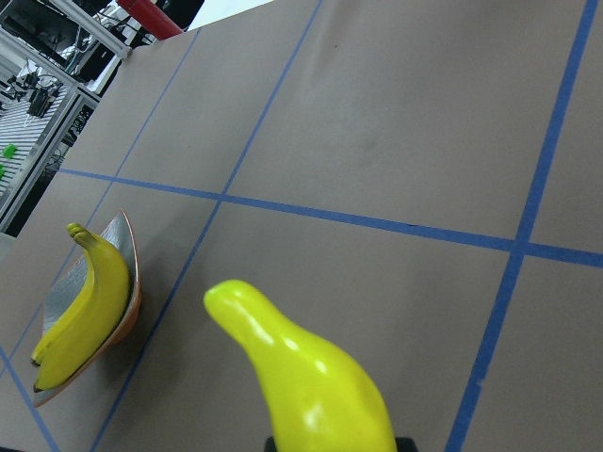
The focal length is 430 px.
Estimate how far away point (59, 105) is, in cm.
172.0
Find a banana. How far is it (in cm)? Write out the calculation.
Location: (89, 322)
Edges: (65, 381), (104, 239)
Size in the image = √((104 - 65)² + (381 - 239)²) = 147 px
Actual size ≈ 18.0 cm
Distance from the camera = focal length × actual size / size in the image = 430 × 18.0 / 147 = 52.7 cm
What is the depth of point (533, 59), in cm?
38.9
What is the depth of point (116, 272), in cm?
55.3
